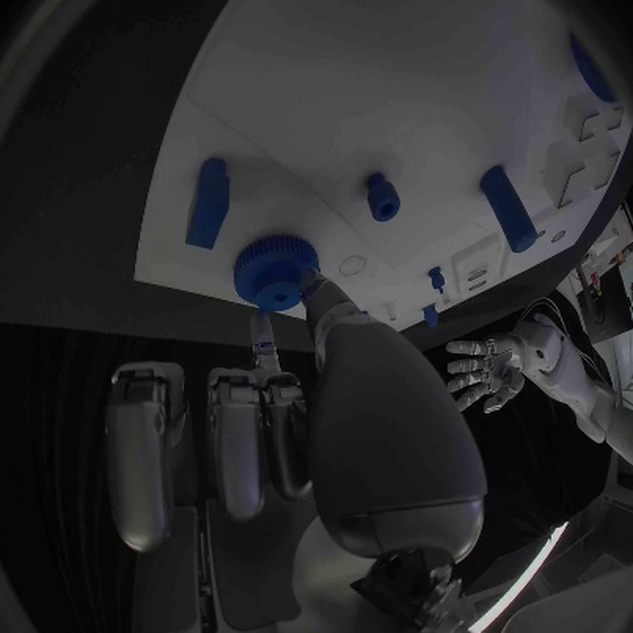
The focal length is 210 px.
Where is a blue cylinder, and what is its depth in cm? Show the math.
Position in the image: (382, 198)
Endpoints: (384, 176), (384, 220)
Size in pixels = 220 − 176 = 44 px
Physical size ≈ 1.8 cm
Depth = focal length × physical size ÷ size in pixels = 210 × 1.8 ÷ 44 = 8.6 cm
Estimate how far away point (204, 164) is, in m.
0.076
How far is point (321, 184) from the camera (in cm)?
8.5
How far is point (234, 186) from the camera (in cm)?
9.1
